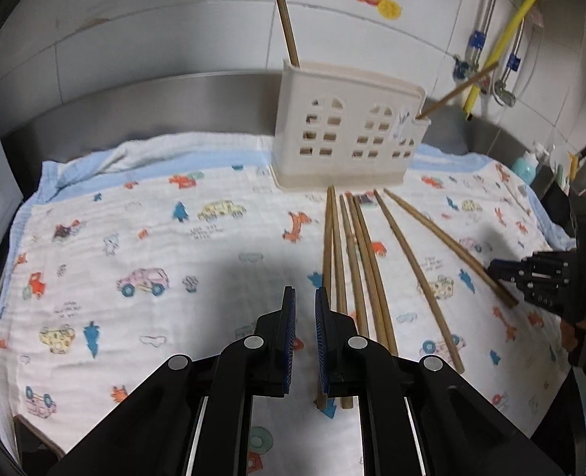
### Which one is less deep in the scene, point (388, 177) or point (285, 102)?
point (285, 102)

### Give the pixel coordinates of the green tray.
Not in this picture.

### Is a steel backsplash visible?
Yes.

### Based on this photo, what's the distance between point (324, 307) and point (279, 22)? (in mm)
352

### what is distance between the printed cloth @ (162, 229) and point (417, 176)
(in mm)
379

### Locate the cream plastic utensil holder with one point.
(346, 129)

